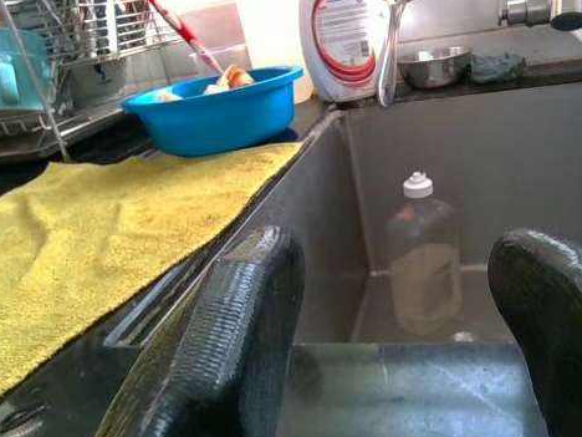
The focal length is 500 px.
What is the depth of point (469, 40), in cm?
55.5
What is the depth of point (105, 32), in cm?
46.9
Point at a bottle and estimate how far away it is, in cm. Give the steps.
Position in the image: (422, 254)
Edge pixels: (416, 172), (429, 333)
Apparent size = √((429 - 416)² + (333 - 172)²) = 162 px
Actual size ≈ 16.7 cm
Distance = focal length · actual size / apparent size = 500 · 16.7 / 162 = 51.5 cm
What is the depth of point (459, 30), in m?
0.556
